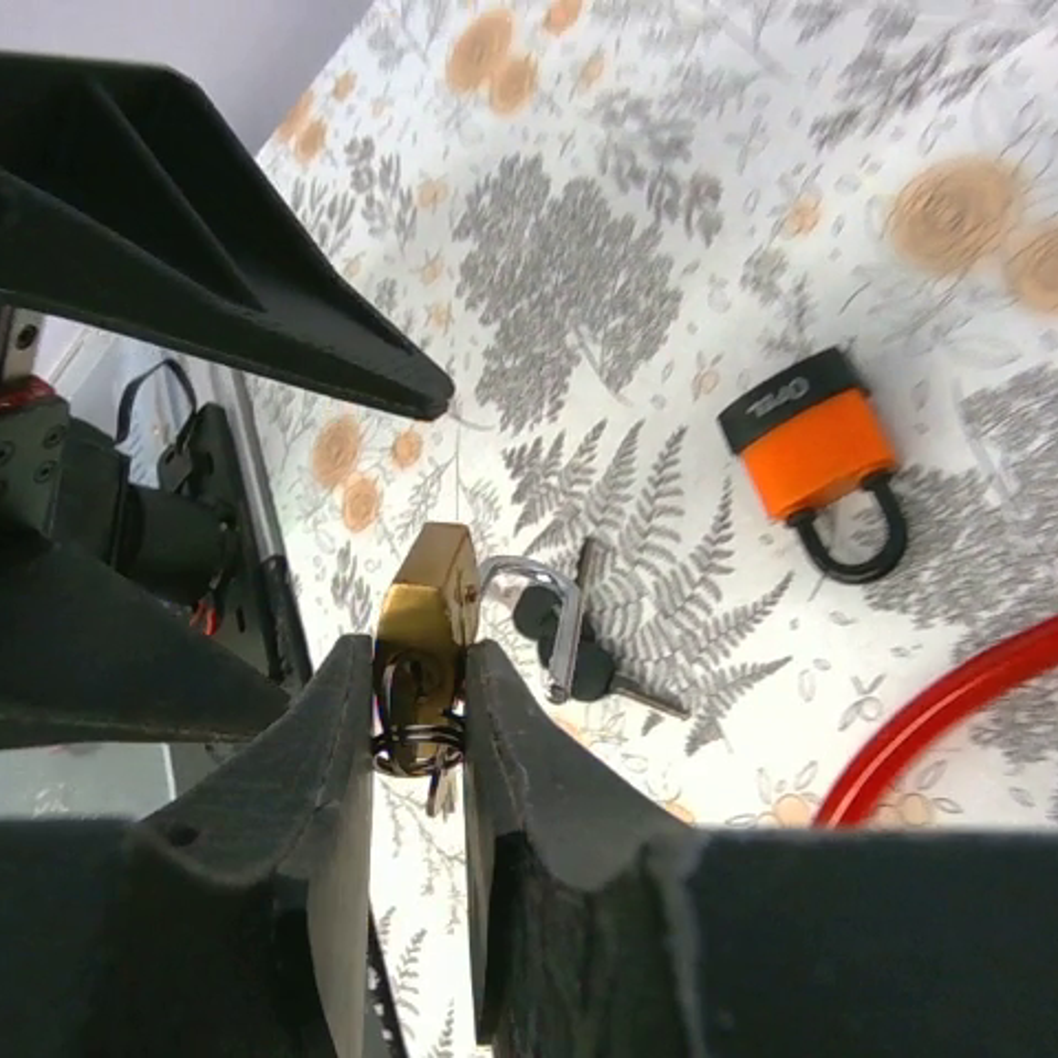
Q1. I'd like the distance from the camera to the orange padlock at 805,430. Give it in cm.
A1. 30.1 centimeters

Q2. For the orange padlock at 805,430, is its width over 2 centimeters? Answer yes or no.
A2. Yes

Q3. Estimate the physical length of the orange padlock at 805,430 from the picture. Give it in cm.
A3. 7.2 centimeters

